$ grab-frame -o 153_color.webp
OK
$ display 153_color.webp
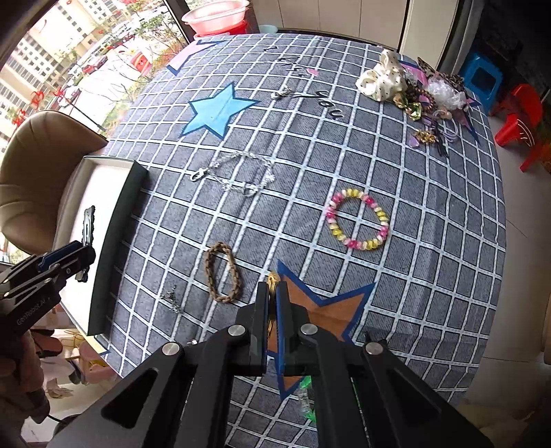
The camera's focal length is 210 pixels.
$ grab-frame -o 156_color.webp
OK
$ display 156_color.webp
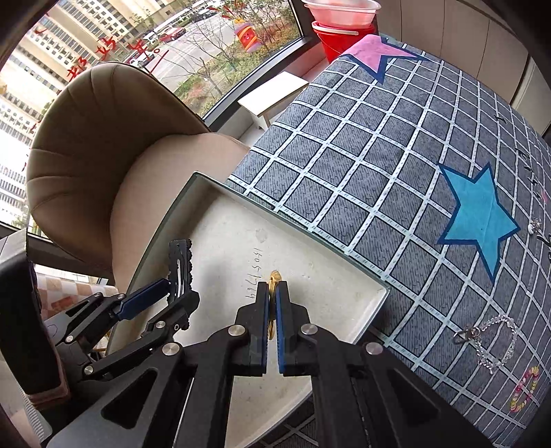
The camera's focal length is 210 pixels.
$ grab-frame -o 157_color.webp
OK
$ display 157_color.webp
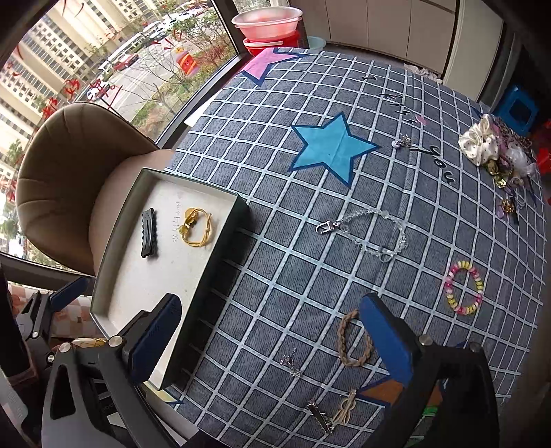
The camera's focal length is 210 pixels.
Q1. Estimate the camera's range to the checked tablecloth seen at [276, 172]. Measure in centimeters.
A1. 28.0 centimetres.

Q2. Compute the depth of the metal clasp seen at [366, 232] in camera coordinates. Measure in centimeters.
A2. 23.1 centimetres.

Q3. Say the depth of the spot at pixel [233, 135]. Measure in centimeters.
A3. 32.0 centimetres.

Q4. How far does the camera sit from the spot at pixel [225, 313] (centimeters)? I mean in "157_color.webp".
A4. 24.9 centimetres.

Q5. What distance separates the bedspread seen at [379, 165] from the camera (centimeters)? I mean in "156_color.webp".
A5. 18.4 centimetres.

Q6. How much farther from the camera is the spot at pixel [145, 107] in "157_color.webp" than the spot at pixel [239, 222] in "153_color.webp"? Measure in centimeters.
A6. 56.7 centimetres.

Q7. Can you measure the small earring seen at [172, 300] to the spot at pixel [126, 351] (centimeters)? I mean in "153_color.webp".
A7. 13.9 centimetres.

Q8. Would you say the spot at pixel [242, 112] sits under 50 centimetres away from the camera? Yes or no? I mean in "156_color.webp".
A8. No.

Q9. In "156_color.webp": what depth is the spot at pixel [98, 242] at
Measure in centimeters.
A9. 46.6 centimetres.

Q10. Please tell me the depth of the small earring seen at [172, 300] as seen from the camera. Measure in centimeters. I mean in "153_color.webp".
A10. 23.5 centimetres.

